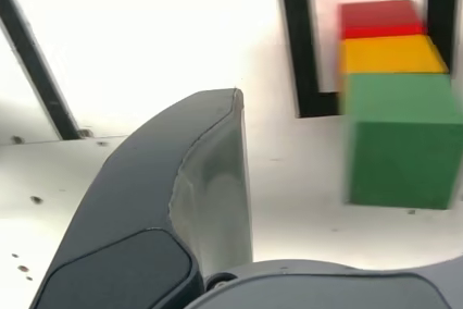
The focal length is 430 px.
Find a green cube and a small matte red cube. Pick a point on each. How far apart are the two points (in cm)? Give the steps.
Green cube: pixel (409, 125), depth ≈ 14.5 cm
Small matte red cube: pixel (375, 17), depth ≈ 21.8 cm
Difference in the image plane ≈ 5.8 cm
Depth difference = 21.8 - 14.5 = 7.3 cm
Distance = √(difference in the image plane² + depth difference²) = √(5.8² + 7.3²) = 9.3 cm
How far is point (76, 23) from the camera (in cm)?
27.8
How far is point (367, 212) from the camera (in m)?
0.329
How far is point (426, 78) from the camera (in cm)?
16.8
